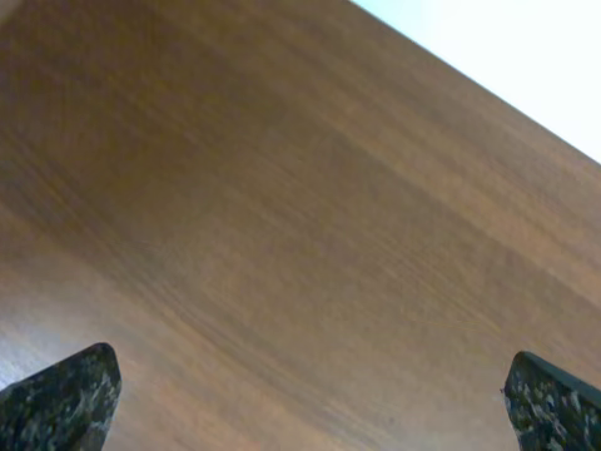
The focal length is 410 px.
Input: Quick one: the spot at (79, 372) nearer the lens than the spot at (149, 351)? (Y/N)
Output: Y
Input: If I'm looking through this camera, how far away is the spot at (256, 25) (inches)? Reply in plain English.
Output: The camera's distance to the spot at (256, 25) comes out to 19.1 inches.
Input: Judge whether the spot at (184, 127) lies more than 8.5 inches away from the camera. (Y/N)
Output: Y
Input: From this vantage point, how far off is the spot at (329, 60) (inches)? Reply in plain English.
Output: The estimated depth of the spot at (329, 60) from the camera is 18.9 inches.
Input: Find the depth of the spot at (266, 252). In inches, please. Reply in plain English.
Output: From the lens, the spot at (266, 252) is about 17.5 inches away.
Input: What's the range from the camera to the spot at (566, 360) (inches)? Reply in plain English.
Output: Looking through the camera, the spot at (566, 360) is about 16.7 inches away.
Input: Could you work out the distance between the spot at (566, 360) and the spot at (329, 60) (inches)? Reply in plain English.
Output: The spot at (329, 60) lies at a distance from the spot at (566, 360) of about 16.9 inches.
